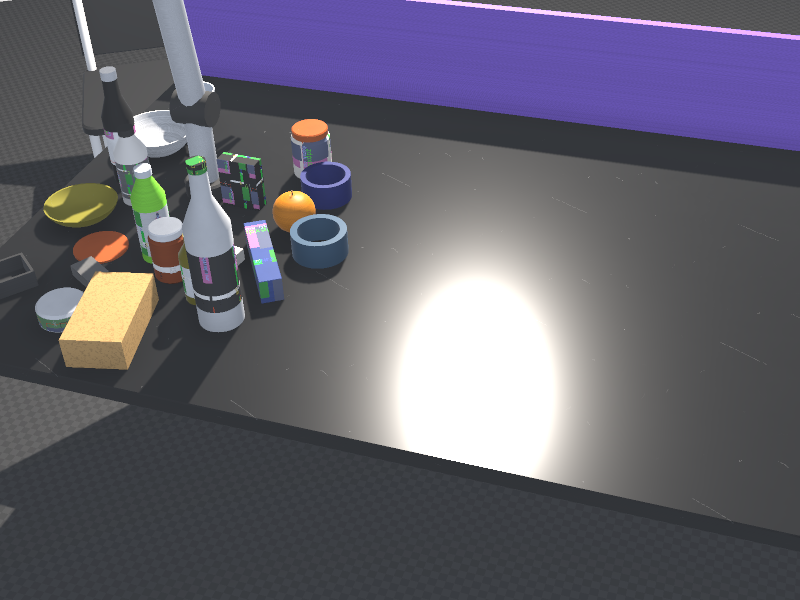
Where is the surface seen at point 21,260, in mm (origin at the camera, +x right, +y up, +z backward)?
(-669, 70, -1955)

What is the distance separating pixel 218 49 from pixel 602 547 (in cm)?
142.9

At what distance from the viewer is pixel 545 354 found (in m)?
1.737

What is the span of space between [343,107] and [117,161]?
55.3 centimetres

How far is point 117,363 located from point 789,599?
154.9 centimetres

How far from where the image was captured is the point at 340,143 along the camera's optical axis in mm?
2283

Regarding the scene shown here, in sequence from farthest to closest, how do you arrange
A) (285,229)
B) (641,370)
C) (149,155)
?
(149,155) > (285,229) > (641,370)

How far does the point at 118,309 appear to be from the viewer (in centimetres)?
177.1

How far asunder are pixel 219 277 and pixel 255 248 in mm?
183

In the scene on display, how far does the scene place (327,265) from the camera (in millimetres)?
1937

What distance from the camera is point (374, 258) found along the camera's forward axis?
1957mm

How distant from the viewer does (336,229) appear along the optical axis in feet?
6.483

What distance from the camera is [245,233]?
1.974 m

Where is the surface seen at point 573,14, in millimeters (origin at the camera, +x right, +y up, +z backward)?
(344, 566, -2193)

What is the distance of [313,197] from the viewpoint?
6.812 feet

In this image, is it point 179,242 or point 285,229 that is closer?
point 179,242

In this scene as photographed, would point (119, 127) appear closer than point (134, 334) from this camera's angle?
No
